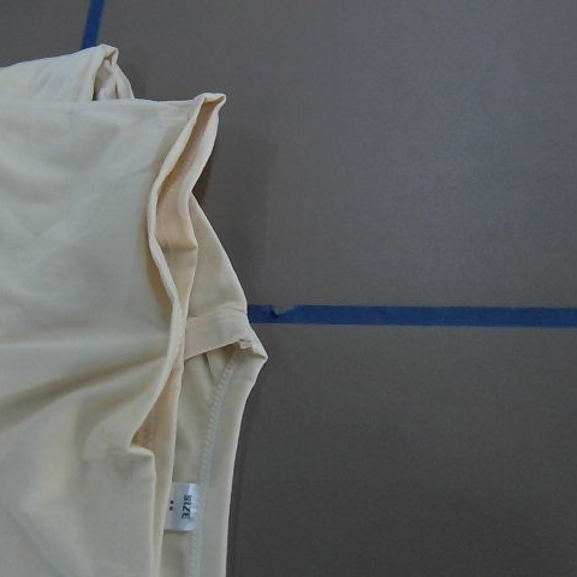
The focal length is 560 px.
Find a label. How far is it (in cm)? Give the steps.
Location: (184, 495)
Endpoints: (169, 506), (198, 508)
Span in pixels = sqrt((198 - 169)^2 + (508 - 506)^2) = 29 px
Physical span ≈ 1.3 cm
Distance = focal length * physical span / span in pixels = 560 * 1.3 / 29 = 25.1 cm
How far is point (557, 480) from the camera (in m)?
0.243
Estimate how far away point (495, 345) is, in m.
0.266
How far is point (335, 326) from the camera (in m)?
0.279
